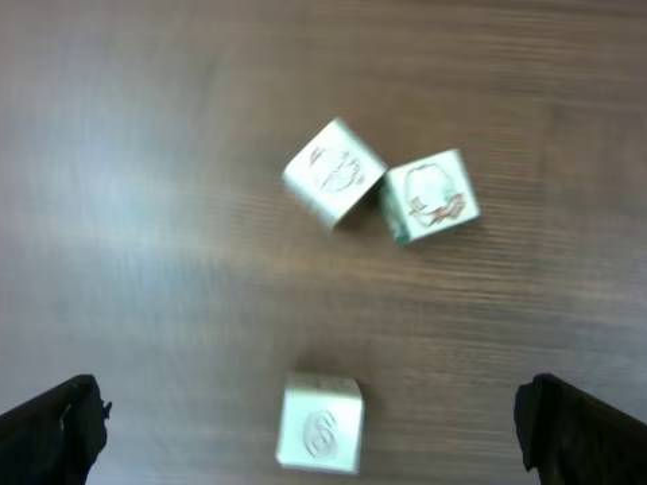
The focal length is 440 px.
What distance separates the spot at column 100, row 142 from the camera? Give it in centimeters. 20 cm
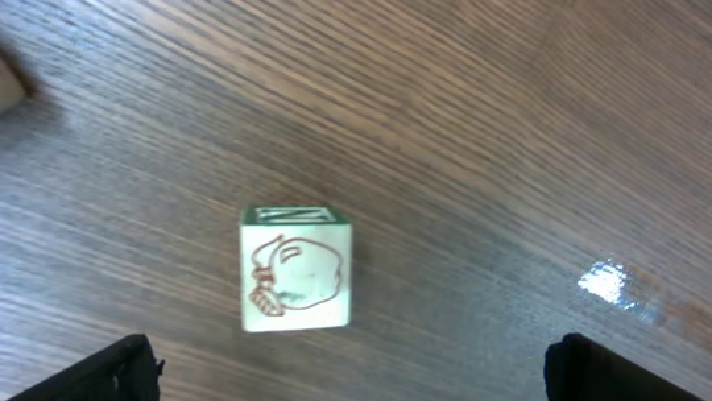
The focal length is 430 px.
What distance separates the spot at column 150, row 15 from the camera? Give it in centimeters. 13 cm
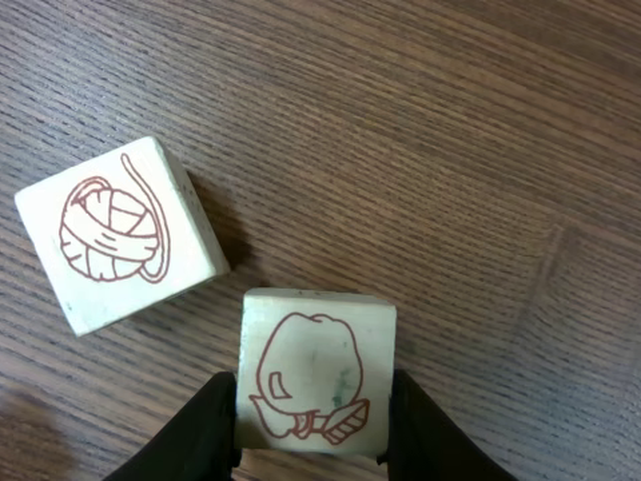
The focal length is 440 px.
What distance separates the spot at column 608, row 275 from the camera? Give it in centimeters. 12 cm
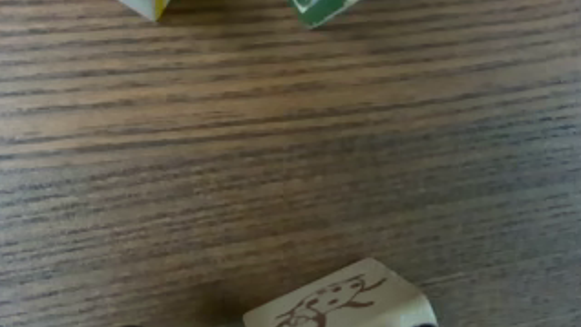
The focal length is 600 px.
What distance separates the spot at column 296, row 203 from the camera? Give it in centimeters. 13 cm
